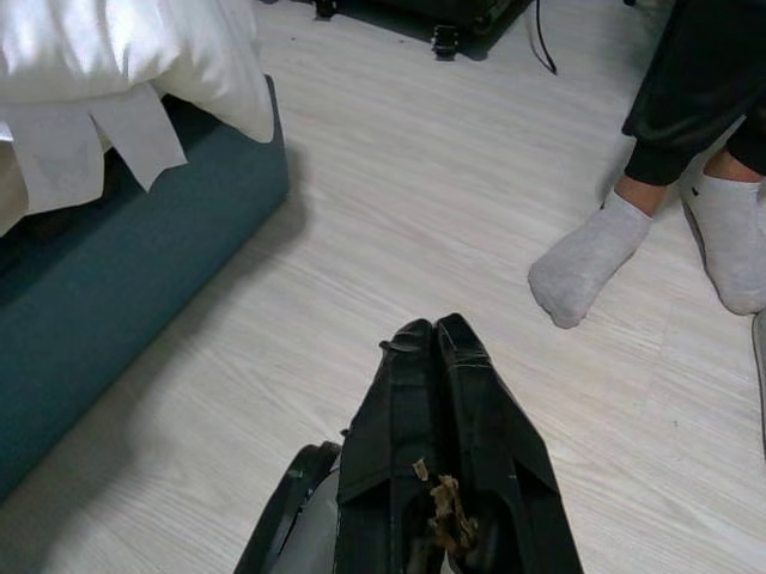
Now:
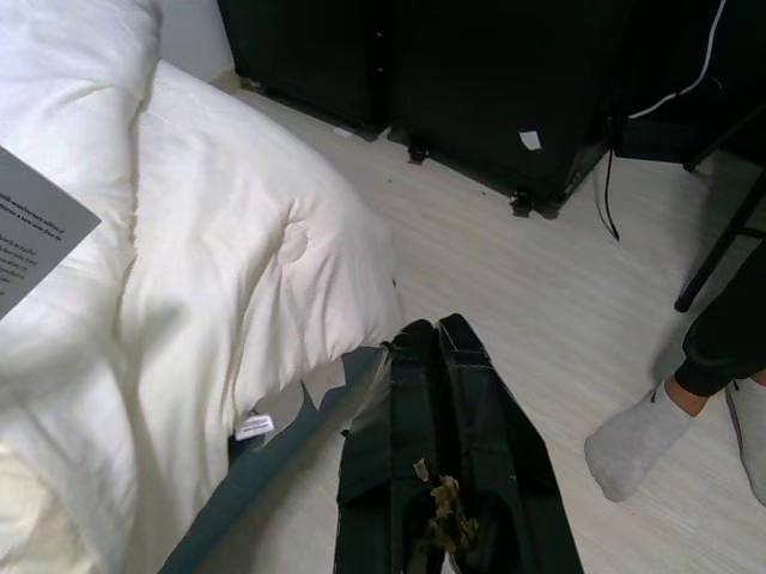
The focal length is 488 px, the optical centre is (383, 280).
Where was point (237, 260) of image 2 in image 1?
out of view
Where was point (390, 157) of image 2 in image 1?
[294, 17]
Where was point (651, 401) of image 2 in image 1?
[600, 209]
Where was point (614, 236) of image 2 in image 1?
[551, 70]
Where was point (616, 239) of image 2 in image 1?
[554, 73]
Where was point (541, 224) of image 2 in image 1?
[469, 66]
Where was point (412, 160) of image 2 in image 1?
[319, 17]
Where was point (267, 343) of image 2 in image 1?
out of view
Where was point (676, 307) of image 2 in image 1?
[624, 131]
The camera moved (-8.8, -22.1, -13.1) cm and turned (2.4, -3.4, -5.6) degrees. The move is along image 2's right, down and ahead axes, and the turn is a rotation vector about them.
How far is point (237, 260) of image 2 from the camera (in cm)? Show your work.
Match in image 1: out of view, so can't triangulate
Depth by eye: about 39.1 cm
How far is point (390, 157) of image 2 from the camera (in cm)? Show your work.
Match in image 1: (294, 17)
Lens distortion: small
Without the rotation = (294, 17) rotated by (-2.4, 3.4, 5.6) degrees = (349, 39)
Shift in y = 39 - 157 = -118 px
Pixels from centre = 39 - 280 = -241 px
Depth = (focal length * move down - pixels from centre * move ahead) / shift = (488 * (-22.1) - (-241) * (-13.1)) / (-118) = (-10784.8 - 3157.1) / (-118) = -13941.9 / (-118) = 118.2 cm
